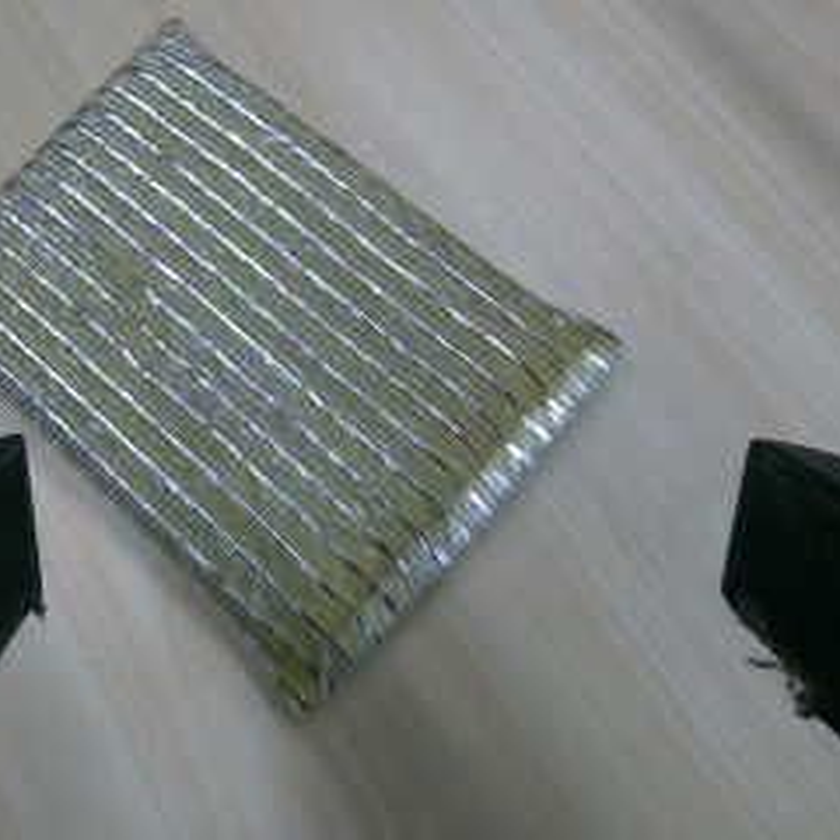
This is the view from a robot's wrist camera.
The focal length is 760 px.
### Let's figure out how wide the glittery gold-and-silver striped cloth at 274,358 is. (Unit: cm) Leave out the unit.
9

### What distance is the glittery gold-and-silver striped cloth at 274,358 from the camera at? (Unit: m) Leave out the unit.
0.15

